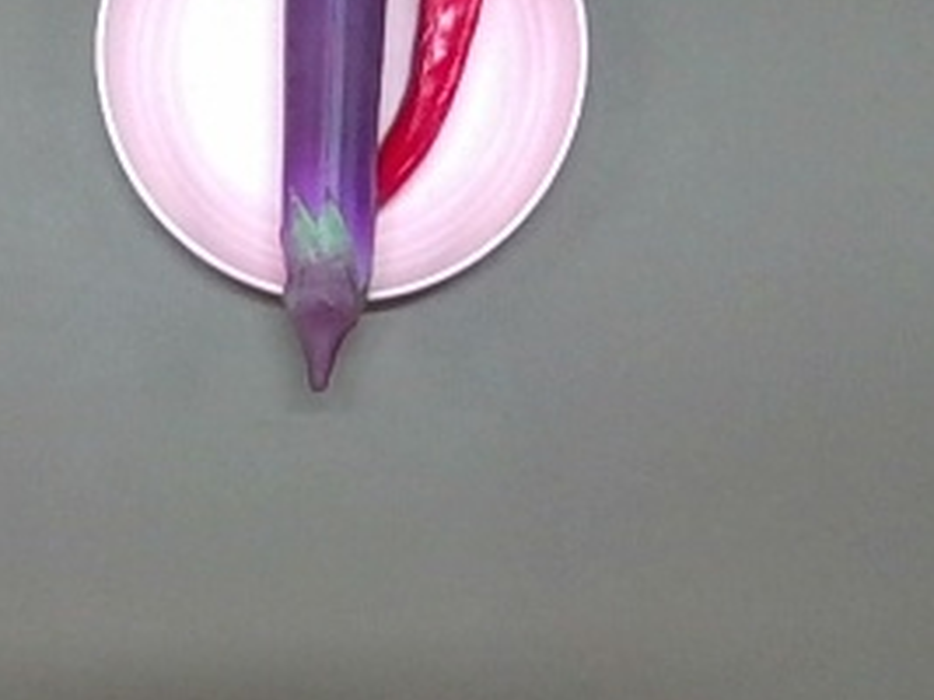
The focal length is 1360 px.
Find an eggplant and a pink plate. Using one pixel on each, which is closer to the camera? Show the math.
Eggplant: at (341, 12), depth ≈ 50.3 cm
Pink plate: at (187, 57), depth ≈ 55.8 cm
Compare the depths: 50.3 < 55.8
Answer: eggplant
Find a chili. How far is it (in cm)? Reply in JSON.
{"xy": [439, 43], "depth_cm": 54.5}
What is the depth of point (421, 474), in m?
0.580
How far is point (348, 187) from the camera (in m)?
0.512
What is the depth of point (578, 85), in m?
0.548
